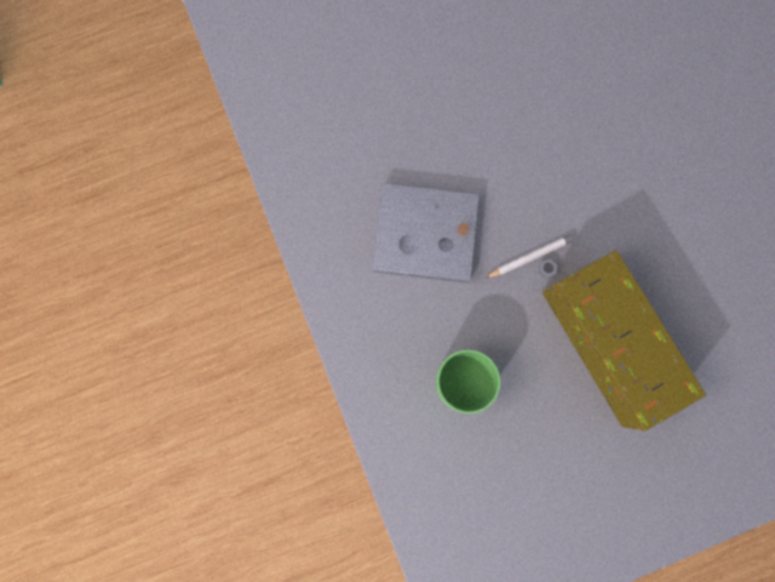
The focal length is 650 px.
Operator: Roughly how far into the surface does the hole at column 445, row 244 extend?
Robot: approx. 1.5 cm
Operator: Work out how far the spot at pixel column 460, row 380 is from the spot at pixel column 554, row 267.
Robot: approx. 17.4 cm
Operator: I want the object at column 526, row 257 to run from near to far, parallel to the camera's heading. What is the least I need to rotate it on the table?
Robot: approx. 65°
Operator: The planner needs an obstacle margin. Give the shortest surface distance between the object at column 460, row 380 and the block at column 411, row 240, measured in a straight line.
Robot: approx. 8.5 cm
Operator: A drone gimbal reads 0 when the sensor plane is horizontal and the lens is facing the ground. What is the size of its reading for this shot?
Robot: approx. 8°
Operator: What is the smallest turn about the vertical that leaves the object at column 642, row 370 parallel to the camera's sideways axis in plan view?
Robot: approx. 61°
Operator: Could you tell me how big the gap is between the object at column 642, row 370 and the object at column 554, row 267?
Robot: approx. 1.0 cm
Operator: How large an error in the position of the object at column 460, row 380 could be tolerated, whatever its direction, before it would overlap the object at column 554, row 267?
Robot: approx. 12.8 cm
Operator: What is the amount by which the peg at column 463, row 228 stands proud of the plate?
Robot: approx. 1.1 cm
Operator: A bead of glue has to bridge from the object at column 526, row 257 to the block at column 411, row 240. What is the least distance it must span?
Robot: approx. 1.9 cm
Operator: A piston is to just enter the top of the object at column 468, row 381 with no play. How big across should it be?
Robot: approx. 6.4 cm
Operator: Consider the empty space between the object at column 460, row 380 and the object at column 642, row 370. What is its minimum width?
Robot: approx. 10.2 cm
